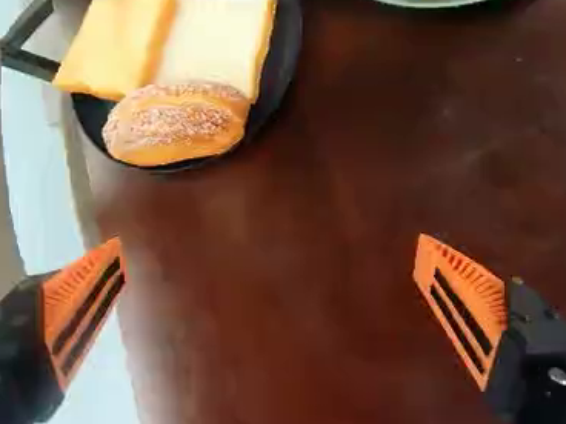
Taking its longest dimension, the round roll @ (165, 123) measures about 0.124 metres.
The true width of the round roll @ (165, 123) is 0.061 metres.
The round roll @ (165, 123) lies at roughly 0.285 metres from the camera.
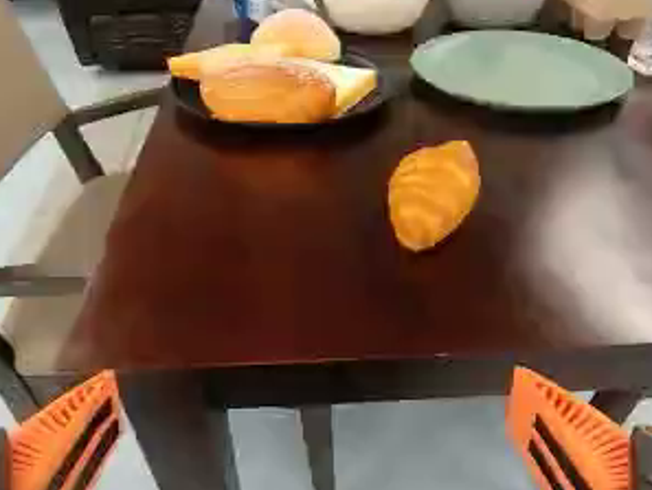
The true width of the croissant @ (433, 187) is 0.072 metres.
The croissant @ (433, 187) lies at roughly 0.381 metres from the camera.
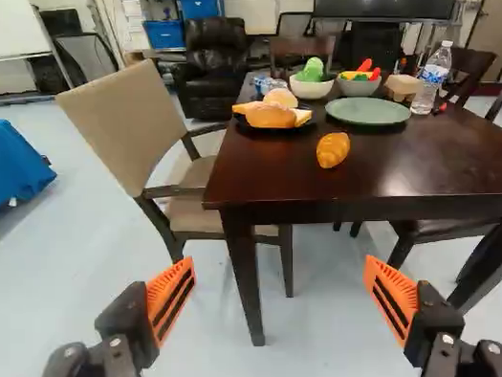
The white bowl @ (305, 90) lies at roughly 0.807 metres from the camera.
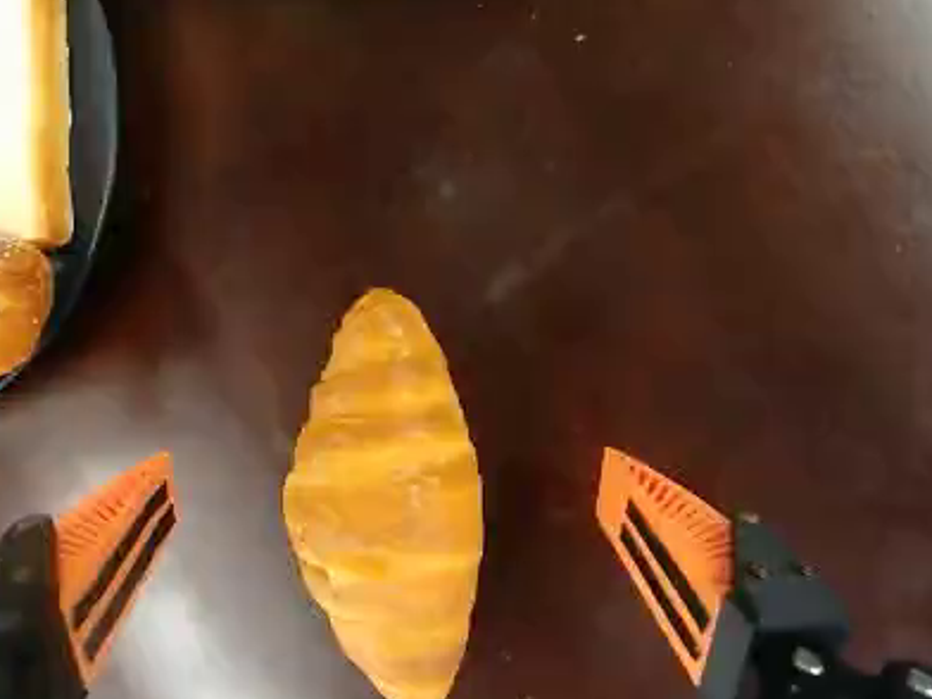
The croissant lies at roughly 0.172 metres from the camera.
